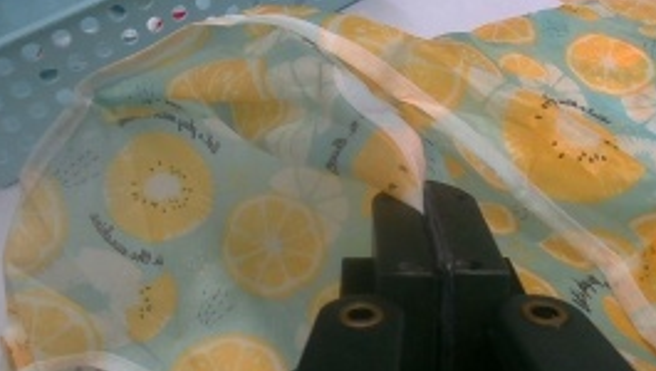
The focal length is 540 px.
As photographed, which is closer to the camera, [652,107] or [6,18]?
[652,107]

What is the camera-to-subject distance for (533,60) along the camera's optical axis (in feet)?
1.019

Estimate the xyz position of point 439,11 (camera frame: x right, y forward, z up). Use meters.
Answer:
(0.076, 0.363, 0.119)

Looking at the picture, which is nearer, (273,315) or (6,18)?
(273,315)

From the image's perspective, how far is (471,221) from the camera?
9.4cm

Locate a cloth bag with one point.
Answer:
(590,112)

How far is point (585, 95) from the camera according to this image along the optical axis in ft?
0.961

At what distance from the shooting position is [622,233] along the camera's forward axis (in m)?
0.213

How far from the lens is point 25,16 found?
41.5 centimetres

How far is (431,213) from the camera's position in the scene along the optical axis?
0.320ft

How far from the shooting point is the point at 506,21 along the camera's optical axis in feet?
1.083

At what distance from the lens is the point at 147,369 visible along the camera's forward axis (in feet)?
0.749

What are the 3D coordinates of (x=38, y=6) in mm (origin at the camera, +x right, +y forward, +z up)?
(-216, 422, 135)

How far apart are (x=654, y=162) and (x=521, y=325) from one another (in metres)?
0.241

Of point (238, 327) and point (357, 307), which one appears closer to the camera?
point (357, 307)

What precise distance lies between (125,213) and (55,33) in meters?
0.117

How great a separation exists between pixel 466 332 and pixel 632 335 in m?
0.166
